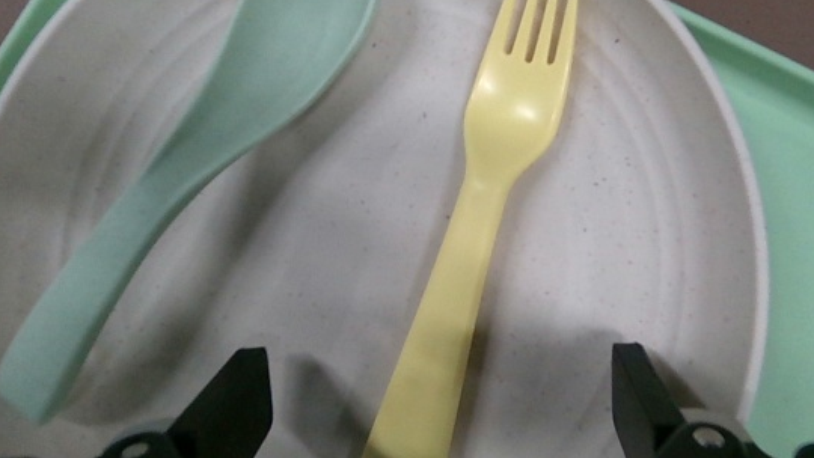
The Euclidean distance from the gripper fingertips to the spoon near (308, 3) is 10.5 cm.
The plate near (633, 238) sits 6.4 cm from the gripper's fingertips.
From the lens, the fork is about 15.1 cm away.
